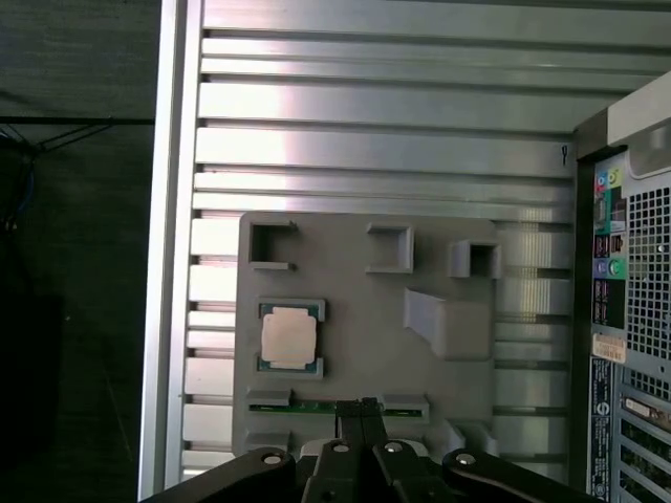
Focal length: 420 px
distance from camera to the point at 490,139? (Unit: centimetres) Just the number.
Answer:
36.0
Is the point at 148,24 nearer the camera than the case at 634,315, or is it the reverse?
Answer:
case at 634,315
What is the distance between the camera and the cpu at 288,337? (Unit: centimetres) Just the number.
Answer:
33.4
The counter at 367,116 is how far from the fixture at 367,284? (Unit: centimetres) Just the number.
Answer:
14.5
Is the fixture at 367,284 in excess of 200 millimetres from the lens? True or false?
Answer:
True.
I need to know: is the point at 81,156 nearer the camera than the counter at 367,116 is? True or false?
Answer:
False.
